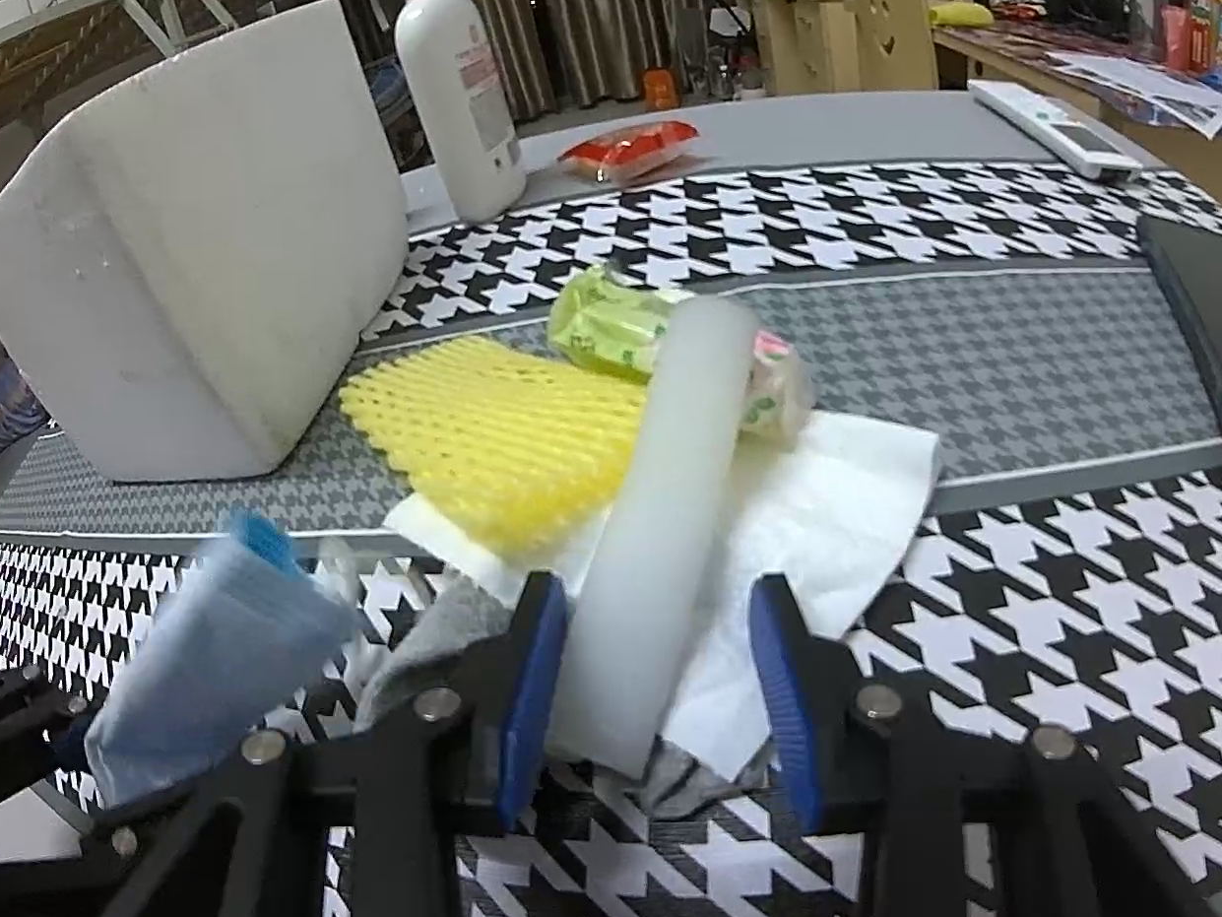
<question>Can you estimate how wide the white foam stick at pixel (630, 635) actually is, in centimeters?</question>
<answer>About 2.2 centimeters.</answer>
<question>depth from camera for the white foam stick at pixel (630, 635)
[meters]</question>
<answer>I'd say 0.110 meters.</answer>
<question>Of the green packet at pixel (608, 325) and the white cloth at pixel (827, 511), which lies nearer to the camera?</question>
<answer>Should be the white cloth.</answer>
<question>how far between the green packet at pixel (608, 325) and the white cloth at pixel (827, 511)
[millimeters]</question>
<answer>I'd say 77 millimeters.</answer>
